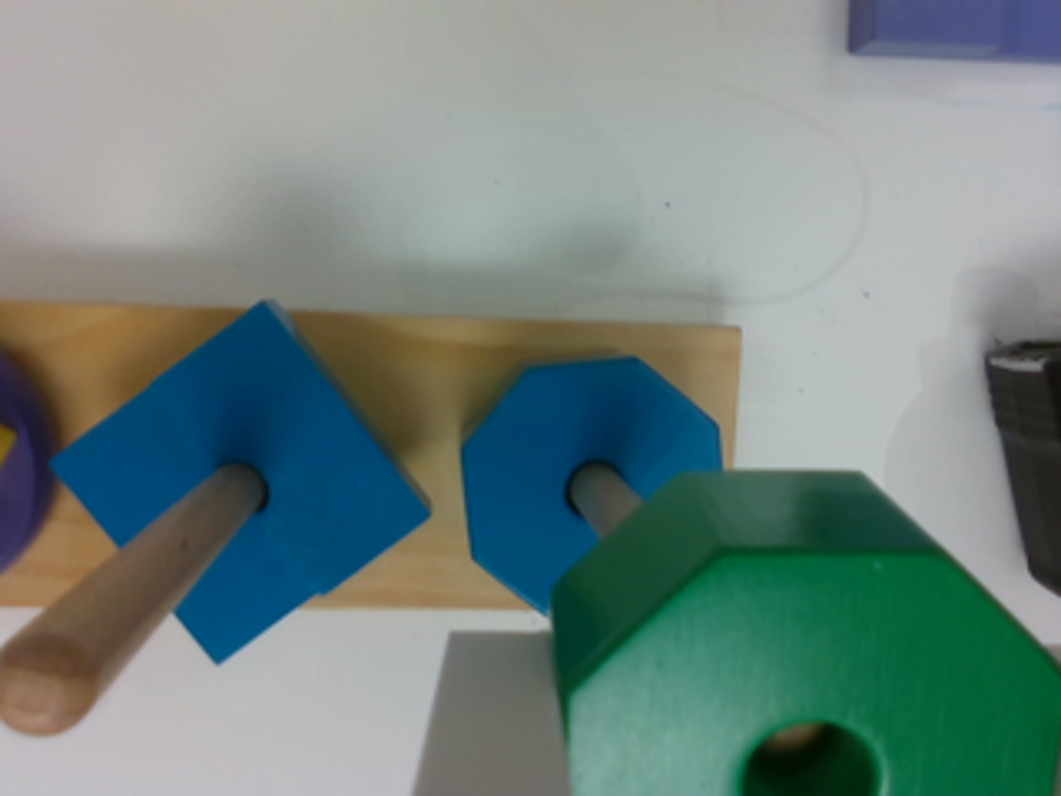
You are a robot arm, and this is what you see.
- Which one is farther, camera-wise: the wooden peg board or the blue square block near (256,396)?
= wooden peg board
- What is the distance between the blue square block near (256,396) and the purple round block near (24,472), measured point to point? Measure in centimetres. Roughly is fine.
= 7
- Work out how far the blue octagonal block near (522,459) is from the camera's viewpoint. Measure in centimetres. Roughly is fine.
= 27
